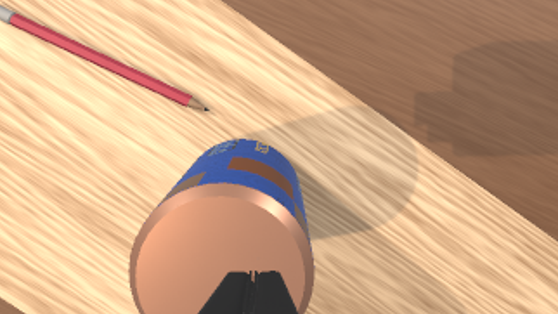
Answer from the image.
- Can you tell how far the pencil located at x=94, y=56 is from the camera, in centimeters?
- 26.2 centimeters
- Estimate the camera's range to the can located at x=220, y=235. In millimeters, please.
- 177 millimeters
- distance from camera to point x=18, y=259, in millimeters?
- 298 millimeters
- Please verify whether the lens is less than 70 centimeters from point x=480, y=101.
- yes
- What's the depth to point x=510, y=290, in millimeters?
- 302 millimeters
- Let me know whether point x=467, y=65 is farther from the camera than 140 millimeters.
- yes
